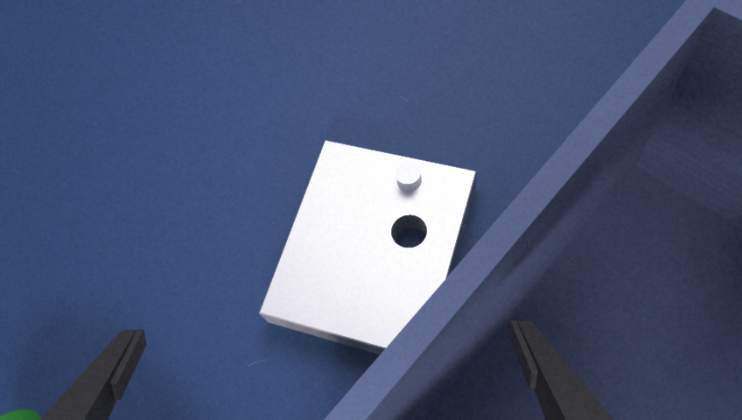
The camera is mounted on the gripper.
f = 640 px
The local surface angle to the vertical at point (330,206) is 90°.
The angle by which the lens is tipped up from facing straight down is 26°.
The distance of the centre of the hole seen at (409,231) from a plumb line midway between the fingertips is 0.063 metres.
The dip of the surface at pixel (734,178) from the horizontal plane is 90°.
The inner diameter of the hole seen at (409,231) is 0.015 metres.
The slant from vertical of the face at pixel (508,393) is 90°.
